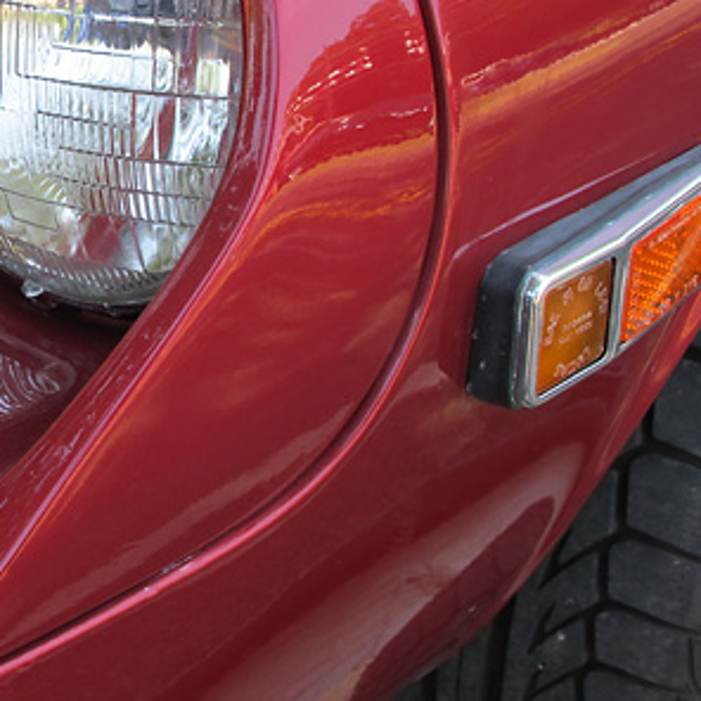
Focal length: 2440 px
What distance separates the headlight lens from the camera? 73 centimetres
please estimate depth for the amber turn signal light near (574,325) 75 centimetres
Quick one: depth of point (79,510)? 68 centimetres
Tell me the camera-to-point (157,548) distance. 69 centimetres
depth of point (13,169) 76 centimetres
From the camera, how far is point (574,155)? 74 centimetres
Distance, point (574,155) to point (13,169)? 17 centimetres
